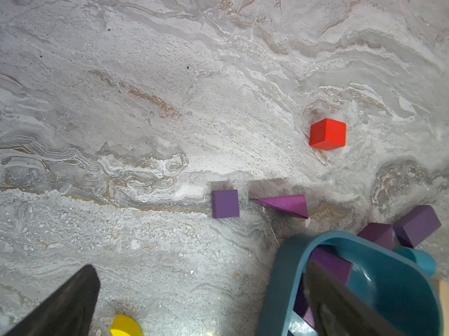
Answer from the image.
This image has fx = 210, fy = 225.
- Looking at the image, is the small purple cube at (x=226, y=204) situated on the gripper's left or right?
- Right.
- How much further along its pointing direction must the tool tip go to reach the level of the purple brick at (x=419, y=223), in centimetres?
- ~14.6 cm.
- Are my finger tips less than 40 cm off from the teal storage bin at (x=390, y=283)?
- Yes.
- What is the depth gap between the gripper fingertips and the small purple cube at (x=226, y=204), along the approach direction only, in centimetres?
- ~12.7 cm.
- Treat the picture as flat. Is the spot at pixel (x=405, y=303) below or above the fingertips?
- Below.
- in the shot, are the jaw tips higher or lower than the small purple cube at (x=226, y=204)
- Lower.
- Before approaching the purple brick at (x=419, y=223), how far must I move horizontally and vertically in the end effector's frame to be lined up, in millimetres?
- Right 291 mm / down 116 mm.
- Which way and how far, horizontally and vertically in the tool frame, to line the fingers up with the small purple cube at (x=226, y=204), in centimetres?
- Right 2.8 cm / down 6.9 cm.
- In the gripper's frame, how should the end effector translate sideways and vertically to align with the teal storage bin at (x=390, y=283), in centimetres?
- Right 22.0 cm / down 14.8 cm.
